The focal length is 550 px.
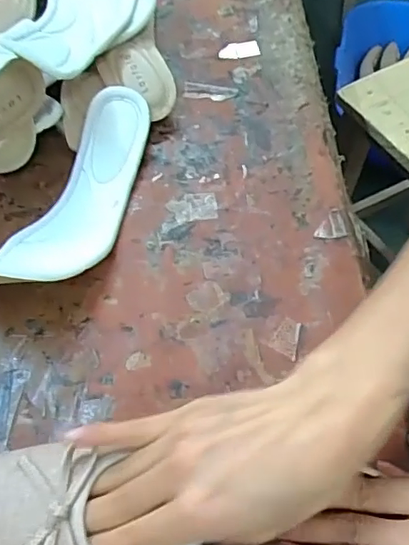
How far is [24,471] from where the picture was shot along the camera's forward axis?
273mm

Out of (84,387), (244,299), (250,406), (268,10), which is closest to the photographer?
(250,406)

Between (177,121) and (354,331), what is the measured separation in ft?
0.950

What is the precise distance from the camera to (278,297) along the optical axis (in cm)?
39.0

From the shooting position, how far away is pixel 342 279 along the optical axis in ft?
1.289

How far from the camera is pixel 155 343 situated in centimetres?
37.1

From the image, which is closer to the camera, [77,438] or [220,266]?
[77,438]

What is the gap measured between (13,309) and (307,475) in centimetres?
24.7

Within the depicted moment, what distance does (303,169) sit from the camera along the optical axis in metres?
0.452

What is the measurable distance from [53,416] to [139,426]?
3.66 inches

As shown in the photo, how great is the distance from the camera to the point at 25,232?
1.356 ft

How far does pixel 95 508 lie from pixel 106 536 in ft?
0.052

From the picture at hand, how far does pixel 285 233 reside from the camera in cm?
42.1

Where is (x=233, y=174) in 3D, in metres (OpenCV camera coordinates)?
(0.024, -0.080, 0.456)

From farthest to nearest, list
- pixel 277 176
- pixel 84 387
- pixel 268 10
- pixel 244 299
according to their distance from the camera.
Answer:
pixel 268 10, pixel 277 176, pixel 244 299, pixel 84 387

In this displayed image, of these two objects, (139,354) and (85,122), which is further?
(85,122)

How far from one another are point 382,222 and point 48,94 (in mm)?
905

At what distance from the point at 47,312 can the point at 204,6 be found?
38.0cm

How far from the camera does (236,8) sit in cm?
58.1

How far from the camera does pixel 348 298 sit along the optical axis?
1.264 ft

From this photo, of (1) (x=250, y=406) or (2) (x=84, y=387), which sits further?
(2) (x=84, y=387)

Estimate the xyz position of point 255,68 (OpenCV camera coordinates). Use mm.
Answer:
(48, -192, 530)

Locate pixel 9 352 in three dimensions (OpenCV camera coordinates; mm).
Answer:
(-135, 55, 372)
